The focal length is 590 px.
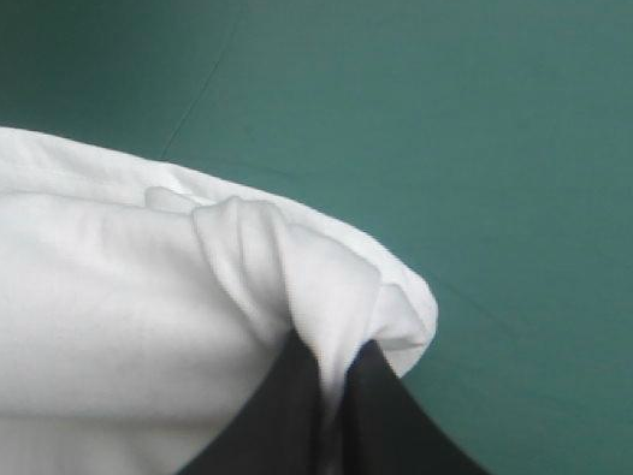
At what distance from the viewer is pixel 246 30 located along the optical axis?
21.2 centimetres

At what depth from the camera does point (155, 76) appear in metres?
0.208

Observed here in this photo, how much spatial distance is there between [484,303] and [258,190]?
0.087 m

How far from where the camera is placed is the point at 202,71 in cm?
20.9

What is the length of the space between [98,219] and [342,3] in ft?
0.387

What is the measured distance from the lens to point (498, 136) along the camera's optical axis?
8.44 inches

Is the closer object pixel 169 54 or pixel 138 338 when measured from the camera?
pixel 138 338

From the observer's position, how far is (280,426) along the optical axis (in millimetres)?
84

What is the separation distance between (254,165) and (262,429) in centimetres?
13.5

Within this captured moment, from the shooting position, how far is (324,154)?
209 mm

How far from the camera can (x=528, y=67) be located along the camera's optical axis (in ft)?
0.716

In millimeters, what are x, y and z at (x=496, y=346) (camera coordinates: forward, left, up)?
(205, -61, -37)

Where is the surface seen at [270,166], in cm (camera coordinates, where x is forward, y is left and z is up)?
(20.7, 1.6, 2.5)

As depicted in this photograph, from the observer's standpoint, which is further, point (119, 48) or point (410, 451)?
point (119, 48)

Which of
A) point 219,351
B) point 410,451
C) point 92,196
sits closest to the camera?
point 410,451

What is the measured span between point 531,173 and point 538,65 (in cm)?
4.2

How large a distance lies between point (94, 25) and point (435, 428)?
0.186 m

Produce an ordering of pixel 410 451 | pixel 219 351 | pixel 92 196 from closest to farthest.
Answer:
pixel 410 451
pixel 219 351
pixel 92 196

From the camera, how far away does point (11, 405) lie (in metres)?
0.167

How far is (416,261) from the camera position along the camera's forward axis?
0.677 ft

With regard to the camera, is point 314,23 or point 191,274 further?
point 314,23

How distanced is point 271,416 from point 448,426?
13.0 cm

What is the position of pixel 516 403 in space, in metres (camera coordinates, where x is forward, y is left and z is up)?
(0.203, -0.068, -0.056)
